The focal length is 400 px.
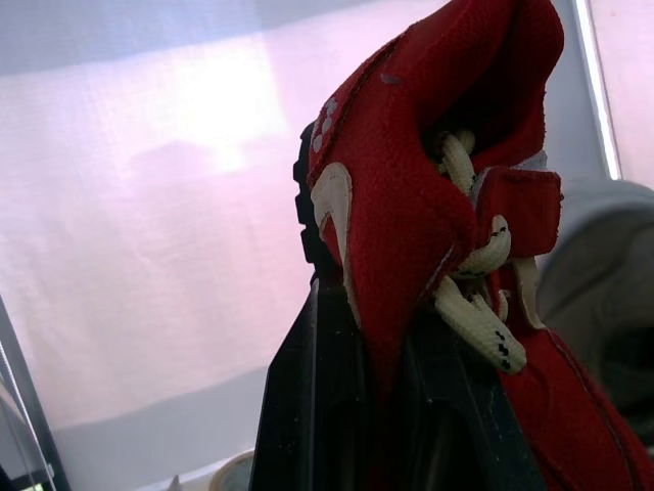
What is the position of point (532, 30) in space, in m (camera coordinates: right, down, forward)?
(0.037, -0.039, 0.072)

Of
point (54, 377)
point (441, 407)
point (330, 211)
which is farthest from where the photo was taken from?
point (54, 377)

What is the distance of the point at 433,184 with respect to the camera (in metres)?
0.061

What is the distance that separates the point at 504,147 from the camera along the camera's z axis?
0.082 meters

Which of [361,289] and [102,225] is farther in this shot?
[102,225]

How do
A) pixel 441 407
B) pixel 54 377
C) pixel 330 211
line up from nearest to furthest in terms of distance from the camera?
pixel 441 407, pixel 330 211, pixel 54 377

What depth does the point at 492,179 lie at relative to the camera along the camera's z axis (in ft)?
0.248

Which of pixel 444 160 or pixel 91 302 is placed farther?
pixel 91 302

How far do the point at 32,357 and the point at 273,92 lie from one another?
0.700m

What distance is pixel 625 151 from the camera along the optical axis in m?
0.917

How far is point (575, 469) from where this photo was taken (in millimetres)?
79

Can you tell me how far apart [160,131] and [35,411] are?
0.599m

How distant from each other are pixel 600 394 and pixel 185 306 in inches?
31.56

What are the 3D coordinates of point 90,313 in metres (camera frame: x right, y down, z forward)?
(-0.467, 0.136, 0.785)

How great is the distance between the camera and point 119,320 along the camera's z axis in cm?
79.2

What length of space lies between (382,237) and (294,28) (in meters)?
0.860

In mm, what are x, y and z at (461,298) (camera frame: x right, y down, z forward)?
(22, 9, 67)

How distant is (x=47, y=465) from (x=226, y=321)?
1.458ft

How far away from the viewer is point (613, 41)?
0.882 m

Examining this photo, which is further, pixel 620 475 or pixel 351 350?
pixel 620 475

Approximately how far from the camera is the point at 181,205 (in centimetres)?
79.8

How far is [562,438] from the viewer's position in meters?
0.080

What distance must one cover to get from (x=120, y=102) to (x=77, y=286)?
1.202 ft
